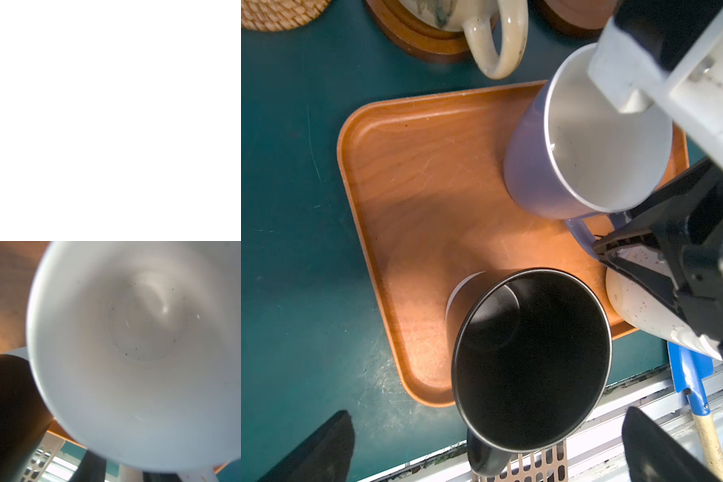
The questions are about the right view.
Moving straight along its axis, the tool tip reaches the level of the dark wood coaster seen at (x=418, y=42) after 0.17 m.
The gripper is lined up with the rattan coaster seen at (x=261, y=14) once it moves 0.15 m left and 0.14 m up.
The sideways and vertical offset from the gripper's axis to the dark wood coaster seen at (x=418, y=42) is 0.05 m left and 0.13 m up.
Depth-wise, along the approach, the rattan coaster seen at (x=261, y=14) lies in front of the fingers by 0.16 m.
The planar move that aligns the end effector with the orange tray seen at (x=423, y=188) is 0.05 m left and 0.03 m up.
For the fingertips to be even with the orange tray seen at (x=423, y=188), the arm must advance 0.15 m.
